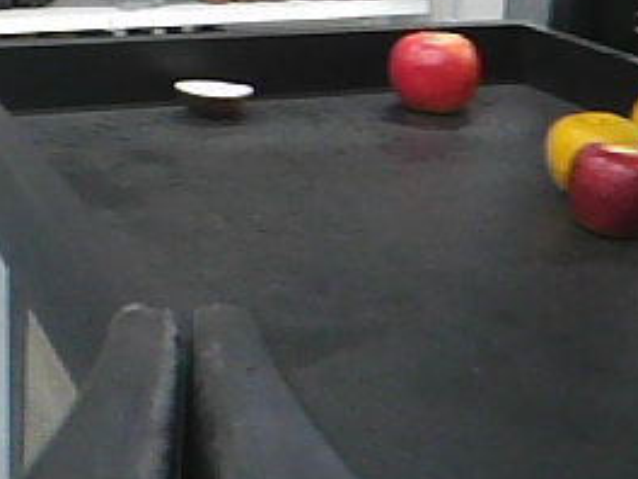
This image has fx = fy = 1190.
Is it the spot at pixel [520, 122] or the spot at pixel [141, 177] that's closer to the camera?
(A) the spot at pixel [520, 122]
(B) the spot at pixel [141, 177]
B
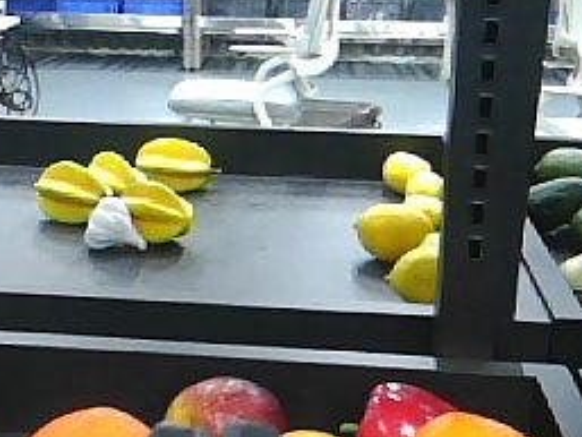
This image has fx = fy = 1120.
Is it the spot at pixel [578, 429] or the spot at pixel [544, 356] that's closer to the camera?
(A) the spot at pixel [544, 356]
(B) the spot at pixel [578, 429]
B
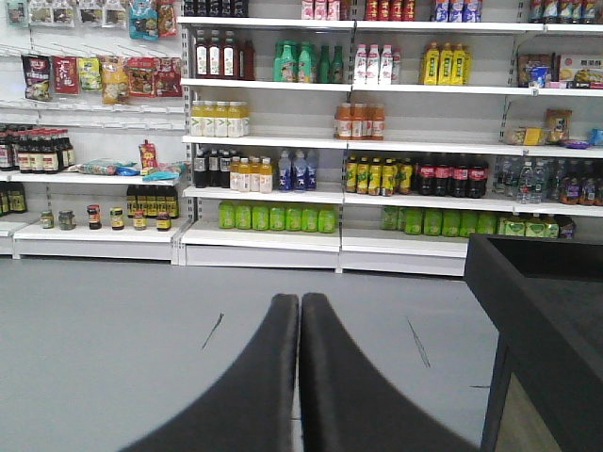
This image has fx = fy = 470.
Is it the spot at pixel [180, 37] or the spot at pixel [195, 301] that's closer to the camera?
(A) the spot at pixel [180, 37]
(B) the spot at pixel [195, 301]
B
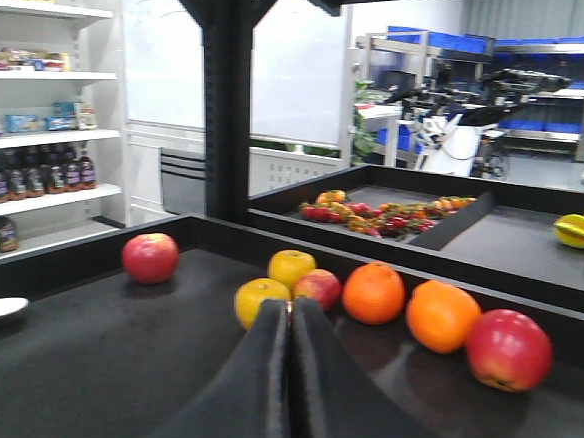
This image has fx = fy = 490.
Is it the spot at pixel [363, 230] or the spot at pixel [148, 185] that's closer to the camera?
(A) the spot at pixel [148, 185]
(B) the spot at pixel [363, 230]
B
